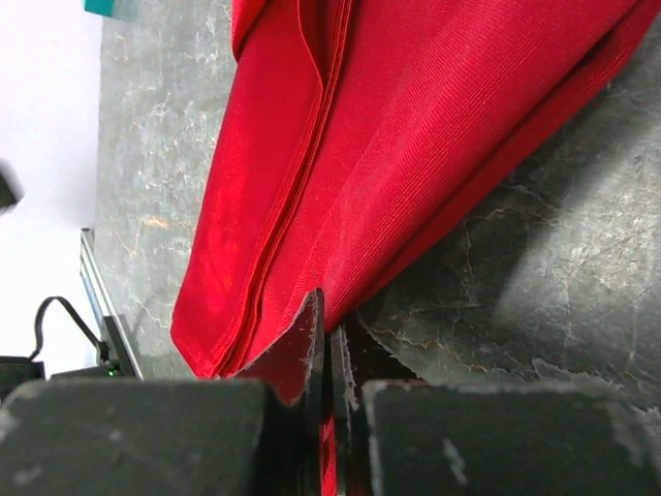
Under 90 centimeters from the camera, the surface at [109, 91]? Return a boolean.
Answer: true
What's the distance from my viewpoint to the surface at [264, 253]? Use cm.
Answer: roughly 20.7 centimeters
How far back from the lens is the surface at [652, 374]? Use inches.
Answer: roughly 3.6 inches
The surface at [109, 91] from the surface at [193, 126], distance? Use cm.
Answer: roughly 26.0 centimeters
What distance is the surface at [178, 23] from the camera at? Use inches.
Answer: roughly 12.2 inches
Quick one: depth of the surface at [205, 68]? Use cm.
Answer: roughly 27.5 centimeters
